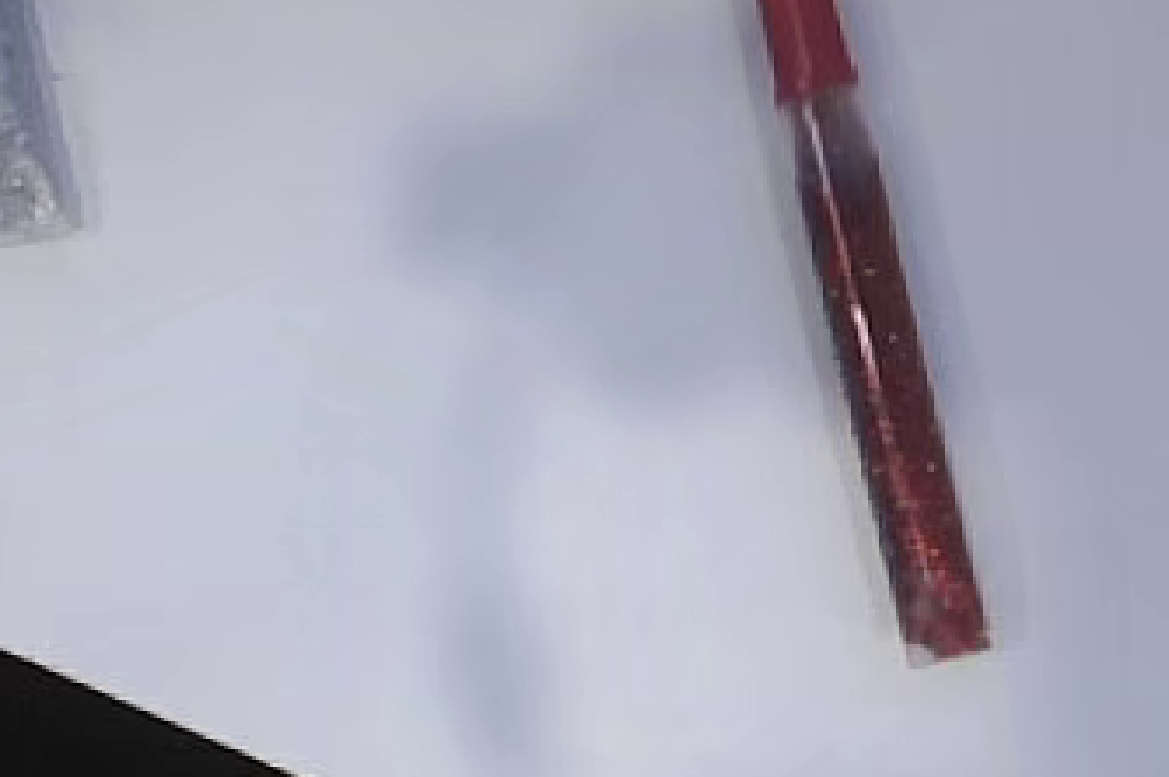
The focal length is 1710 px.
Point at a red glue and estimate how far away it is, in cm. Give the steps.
Location: (866, 274)
Edges: (813, 286), (901, 265)
Size in the image = sqrt((901 - 813)^2 + (286 - 265)^2) = 90 px
Real size ≈ 1.5 cm
Distance = focal length * real size / size in the image = 1710 * 1.5 / 90 = 28.5 cm
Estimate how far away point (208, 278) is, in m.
0.312
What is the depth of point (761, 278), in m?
0.299
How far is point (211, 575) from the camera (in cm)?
31.9
